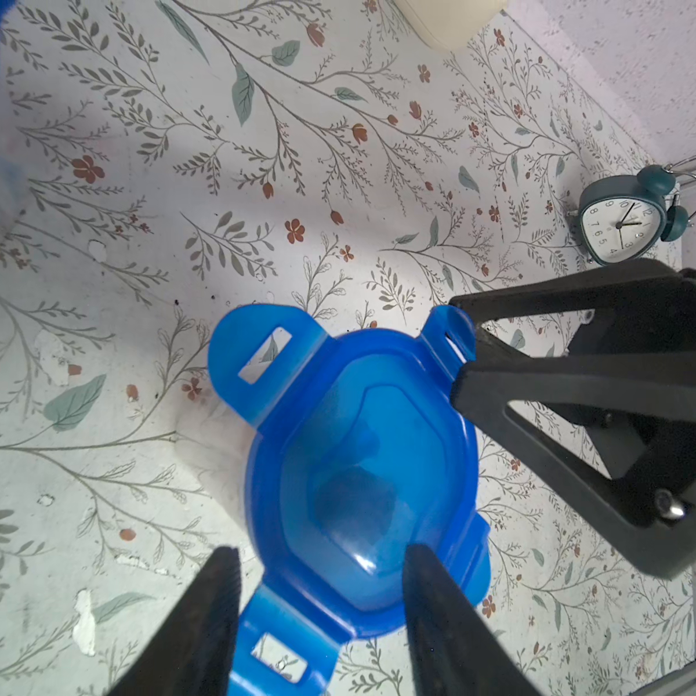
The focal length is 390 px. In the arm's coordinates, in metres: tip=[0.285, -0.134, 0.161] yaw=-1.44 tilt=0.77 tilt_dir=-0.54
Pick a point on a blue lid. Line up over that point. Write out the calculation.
Blue lid: at (362, 481)
Spot straight below the gripper: (331, 565)
Offset right in the image ≈ 0.022 m
Offset up in the image ≈ 0.013 m
Image right, in the arm's axes = (cos(yaw), sin(yaw)) = (cos(-1.44), sin(-1.44)) = (0.130, -0.991)
Image up, in the arm's axes = (-sin(yaw), cos(yaw)) = (0.991, 0.130)
Move = offset right * image right + offset up * image up = 0.022 * (0.130, -0.991) + 0.013 * (0.991, 0.130) = (0.016, -0.020) m
Target = tip + move = (0.285, -0.134) + (0.016, -0.020) = (0.301, -0.154) m
Distance to move = sqrt(0.016^2 + (-0.020)^2) = 0.026 m
Lined up already (within 0.02 m)? 0.026 >= 0.02, so no
